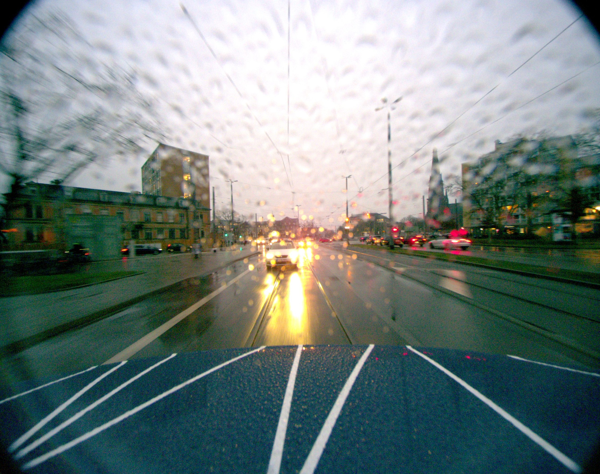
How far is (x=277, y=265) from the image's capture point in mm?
10867

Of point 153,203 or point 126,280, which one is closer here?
point 126,280

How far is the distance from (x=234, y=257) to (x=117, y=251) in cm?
1137

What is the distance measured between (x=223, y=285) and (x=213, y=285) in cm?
38

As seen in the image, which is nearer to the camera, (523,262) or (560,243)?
(523,262)

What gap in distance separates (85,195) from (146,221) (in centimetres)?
1169

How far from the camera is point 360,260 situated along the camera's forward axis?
556 inches

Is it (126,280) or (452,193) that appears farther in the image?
(452,193)

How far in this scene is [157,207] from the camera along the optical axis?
176 feet

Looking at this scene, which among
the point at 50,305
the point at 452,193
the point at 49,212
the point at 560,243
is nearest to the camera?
the point at 50,305

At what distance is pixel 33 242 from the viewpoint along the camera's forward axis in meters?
39.3

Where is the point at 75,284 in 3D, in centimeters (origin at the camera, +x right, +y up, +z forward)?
(-907, -179, 845)

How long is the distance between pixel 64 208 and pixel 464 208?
100m

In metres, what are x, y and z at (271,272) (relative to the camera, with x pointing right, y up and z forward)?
(-1.51, -1.65, 10.65)

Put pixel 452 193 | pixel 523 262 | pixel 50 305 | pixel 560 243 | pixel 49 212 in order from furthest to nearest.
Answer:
pixel 452 193 → pixel 49 212 → pixel 560 243 → pixel 523 262 → pixel 50 305

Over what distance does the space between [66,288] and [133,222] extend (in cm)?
5363

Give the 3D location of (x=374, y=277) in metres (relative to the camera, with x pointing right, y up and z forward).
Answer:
(2.91, -1.50, 8.40)

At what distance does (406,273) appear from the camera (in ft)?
28.6

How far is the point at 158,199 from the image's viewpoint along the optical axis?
5428cm

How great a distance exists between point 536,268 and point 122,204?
6566 centimetres

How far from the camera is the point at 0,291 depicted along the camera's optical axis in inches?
295

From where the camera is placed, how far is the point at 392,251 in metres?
20.0

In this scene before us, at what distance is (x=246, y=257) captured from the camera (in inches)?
748
